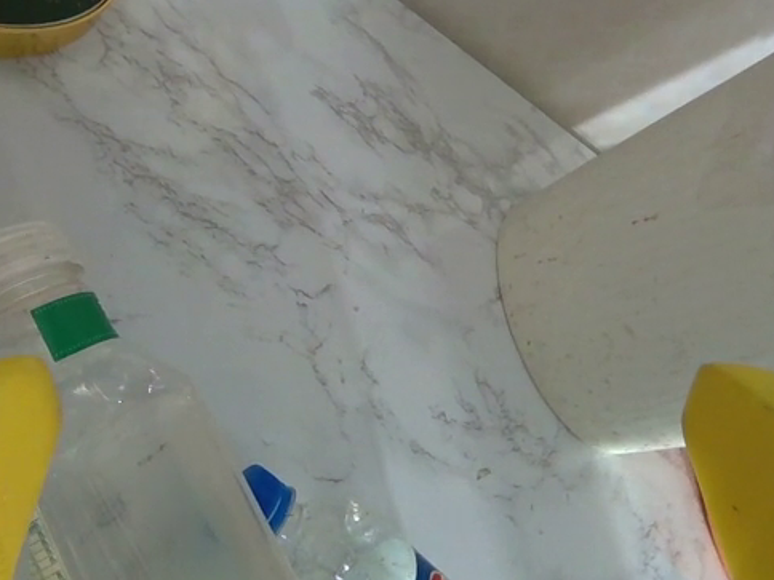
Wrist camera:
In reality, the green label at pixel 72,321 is 2.0 cm wide.
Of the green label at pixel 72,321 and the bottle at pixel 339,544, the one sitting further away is the bottle.
